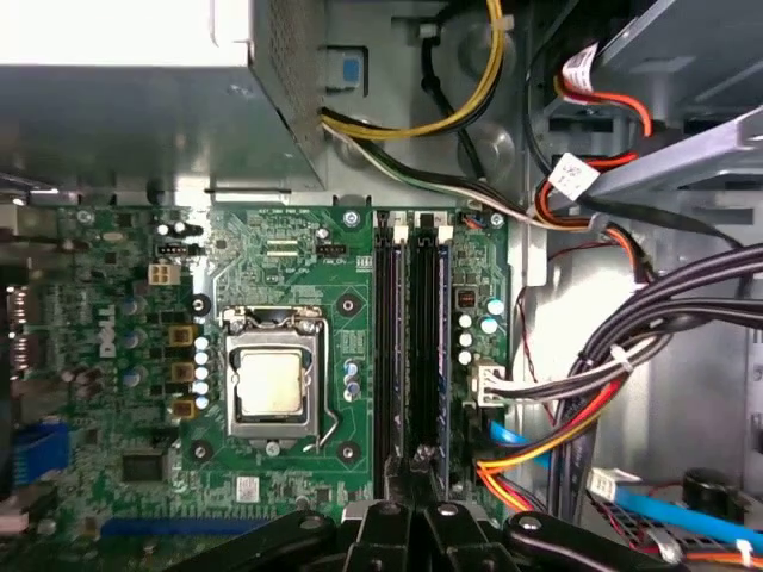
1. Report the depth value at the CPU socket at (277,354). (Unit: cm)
23 centimetres
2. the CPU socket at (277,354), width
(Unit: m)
0.05 metres
